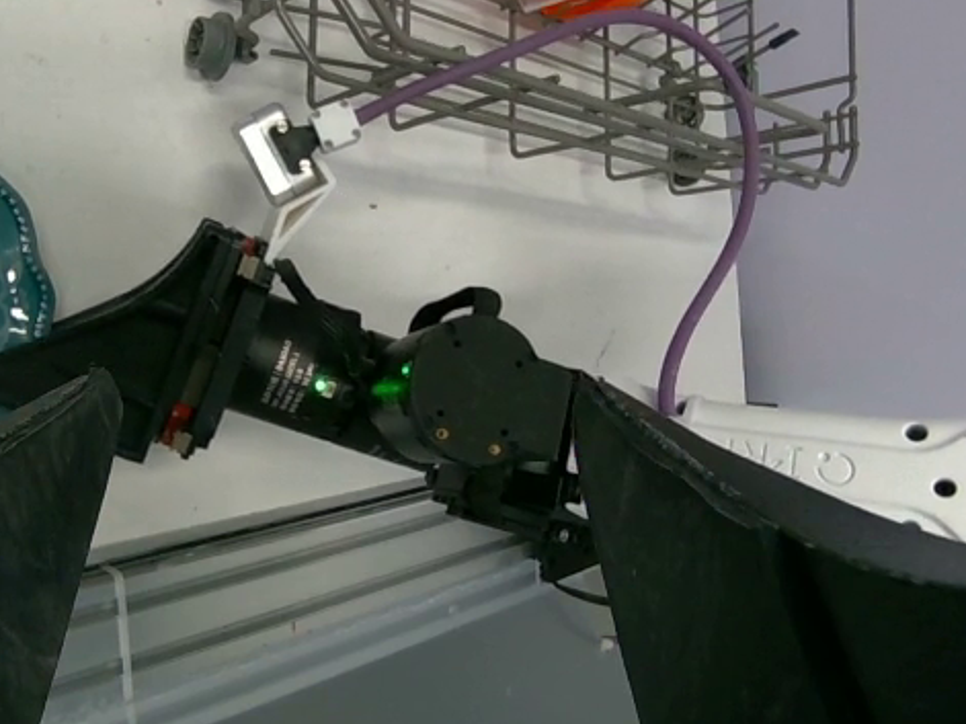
**Question:** Does the white connector at (335, 126) lie closer than 4 inches to the tips of the claw? Format: JSON
**Answer:** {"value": false}

